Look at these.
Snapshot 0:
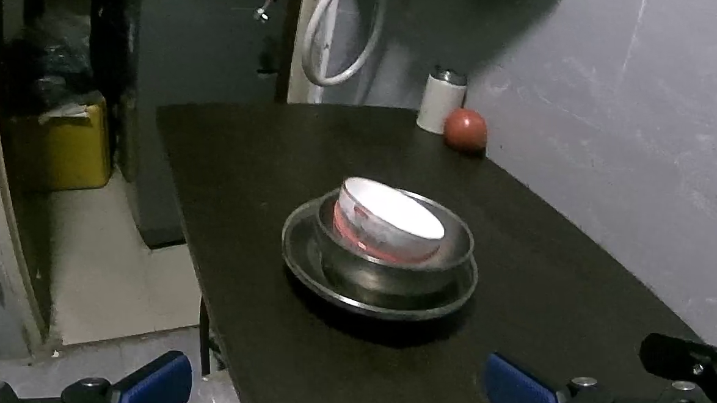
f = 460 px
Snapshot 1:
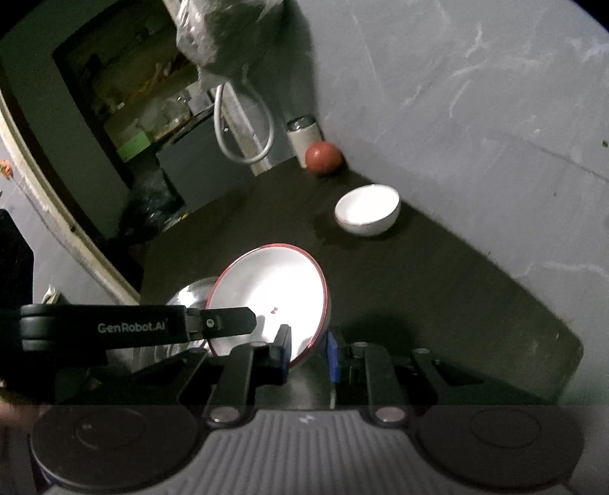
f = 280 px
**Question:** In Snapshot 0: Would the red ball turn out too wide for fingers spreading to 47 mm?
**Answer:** yes

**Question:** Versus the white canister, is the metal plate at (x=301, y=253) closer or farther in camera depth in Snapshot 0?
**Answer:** closer

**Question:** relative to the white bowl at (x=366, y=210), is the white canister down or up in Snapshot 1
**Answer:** up

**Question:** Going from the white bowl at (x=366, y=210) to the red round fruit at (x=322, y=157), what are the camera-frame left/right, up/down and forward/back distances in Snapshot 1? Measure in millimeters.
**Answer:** 53 left; 127 up; 130 forward

